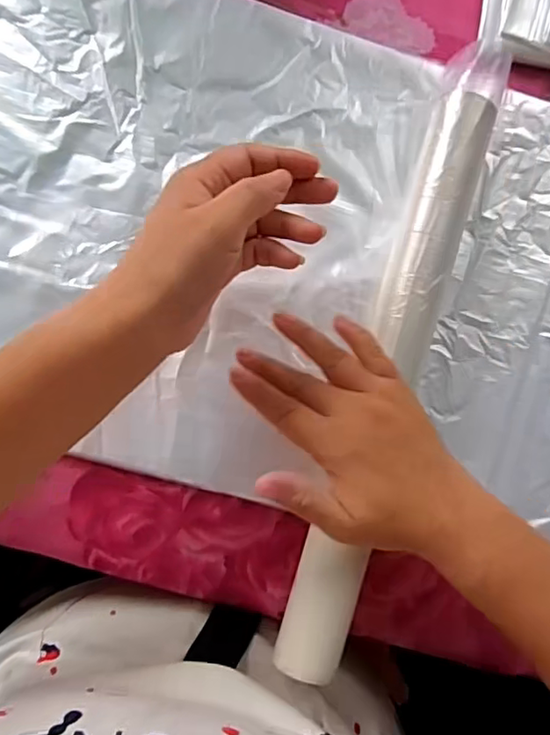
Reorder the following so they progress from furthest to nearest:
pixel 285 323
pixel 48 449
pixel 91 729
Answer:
pixel 285 323 > pixel 48 449 > pixel 91 729

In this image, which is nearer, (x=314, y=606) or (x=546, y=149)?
(x=314, y=606)

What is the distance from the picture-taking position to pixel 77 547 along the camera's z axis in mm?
370

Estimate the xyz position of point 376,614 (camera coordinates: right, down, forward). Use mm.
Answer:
(67, 163, 370)

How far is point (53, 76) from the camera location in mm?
373

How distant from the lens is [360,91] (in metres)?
0.381

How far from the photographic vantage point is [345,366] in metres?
0.312

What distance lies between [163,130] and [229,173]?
4.36 inches

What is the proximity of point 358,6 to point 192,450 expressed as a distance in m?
0.310

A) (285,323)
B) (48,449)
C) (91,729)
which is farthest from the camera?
(285,323)

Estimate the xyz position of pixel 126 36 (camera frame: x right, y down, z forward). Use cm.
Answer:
(-9.2, -20.6, 37.6)

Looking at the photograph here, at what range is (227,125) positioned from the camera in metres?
0.376

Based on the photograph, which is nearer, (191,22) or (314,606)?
(314,606)

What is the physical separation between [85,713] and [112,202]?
280 mm

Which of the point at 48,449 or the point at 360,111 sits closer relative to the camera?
the point at 48,449

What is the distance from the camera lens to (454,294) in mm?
377

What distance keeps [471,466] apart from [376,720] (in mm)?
185

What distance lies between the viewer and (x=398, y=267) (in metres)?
0.353

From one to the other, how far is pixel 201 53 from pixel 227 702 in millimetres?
386

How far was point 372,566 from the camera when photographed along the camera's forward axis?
371 millimetres

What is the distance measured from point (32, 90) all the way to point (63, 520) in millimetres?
267

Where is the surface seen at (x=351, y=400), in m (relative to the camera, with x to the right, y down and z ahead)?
(0.041, 0.018, 0.304)

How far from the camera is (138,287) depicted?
25.9cm
